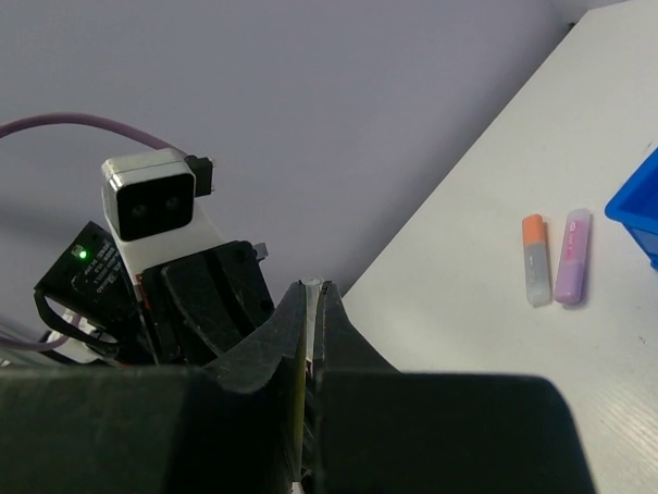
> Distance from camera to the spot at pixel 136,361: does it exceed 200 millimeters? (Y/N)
Y
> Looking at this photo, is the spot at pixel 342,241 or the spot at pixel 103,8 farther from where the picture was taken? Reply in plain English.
The more distant is the spot at pixel 342,241.
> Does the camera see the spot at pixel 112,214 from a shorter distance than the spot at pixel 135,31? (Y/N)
Y
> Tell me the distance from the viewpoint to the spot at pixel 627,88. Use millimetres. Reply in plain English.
530 millimeters from the camera.
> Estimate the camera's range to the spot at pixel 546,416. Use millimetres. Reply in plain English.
I'd estimate 32 millimeters.
